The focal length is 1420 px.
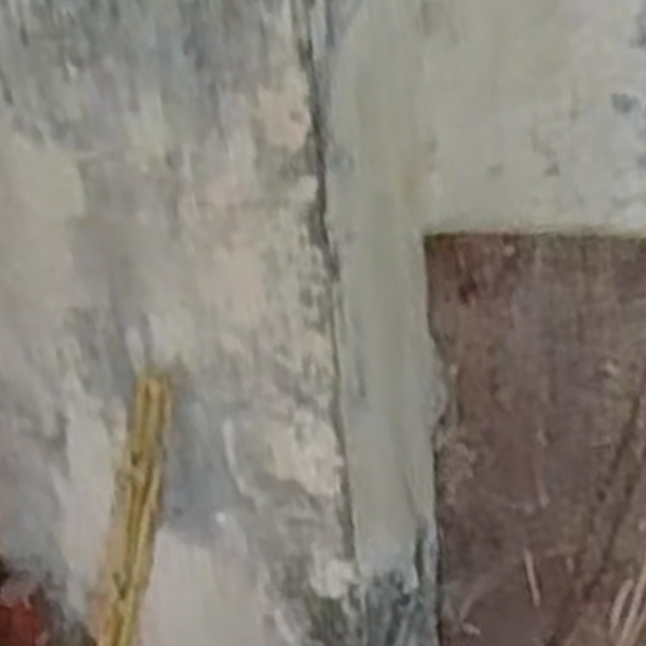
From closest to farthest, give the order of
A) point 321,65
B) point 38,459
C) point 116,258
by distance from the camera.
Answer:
point 321,65 < point 116,258 < point 38,459

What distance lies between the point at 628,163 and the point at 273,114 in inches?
12.70

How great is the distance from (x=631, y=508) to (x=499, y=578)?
163 millimetres

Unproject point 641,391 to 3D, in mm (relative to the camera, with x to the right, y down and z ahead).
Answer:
(285, 61, 1259)

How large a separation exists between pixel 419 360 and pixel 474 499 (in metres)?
0.168

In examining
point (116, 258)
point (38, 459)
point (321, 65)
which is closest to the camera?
point (321, 65)

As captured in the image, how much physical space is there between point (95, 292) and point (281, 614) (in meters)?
0.337

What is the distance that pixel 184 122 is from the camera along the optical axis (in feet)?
3.441

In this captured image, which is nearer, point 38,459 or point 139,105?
point 139,105

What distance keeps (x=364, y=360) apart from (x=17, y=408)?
0.318 meters

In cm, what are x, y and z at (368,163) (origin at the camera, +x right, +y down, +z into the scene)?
(3.5, -11.9, 109.4)

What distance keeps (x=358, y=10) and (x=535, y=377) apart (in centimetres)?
39.9

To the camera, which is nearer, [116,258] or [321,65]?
[321,65]

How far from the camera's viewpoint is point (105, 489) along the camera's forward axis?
125.8cm

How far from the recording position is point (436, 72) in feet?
3.876

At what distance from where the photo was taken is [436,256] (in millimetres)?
1249

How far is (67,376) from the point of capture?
121.3cm

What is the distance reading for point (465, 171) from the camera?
121.9cm

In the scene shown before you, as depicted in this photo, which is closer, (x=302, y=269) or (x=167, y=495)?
(x=302, y=269)

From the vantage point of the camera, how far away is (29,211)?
1.142 m

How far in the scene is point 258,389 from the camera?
3.770 feet

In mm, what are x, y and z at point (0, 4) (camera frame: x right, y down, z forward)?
(-228, -224, 1053)

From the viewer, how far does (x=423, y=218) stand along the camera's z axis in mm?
1244
